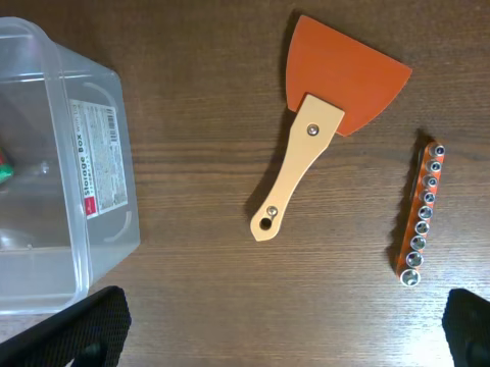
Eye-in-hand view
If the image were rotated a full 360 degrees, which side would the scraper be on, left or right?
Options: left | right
right
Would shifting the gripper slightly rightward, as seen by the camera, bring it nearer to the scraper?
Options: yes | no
yes
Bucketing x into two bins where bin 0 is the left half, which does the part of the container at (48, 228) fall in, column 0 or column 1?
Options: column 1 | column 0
column 0
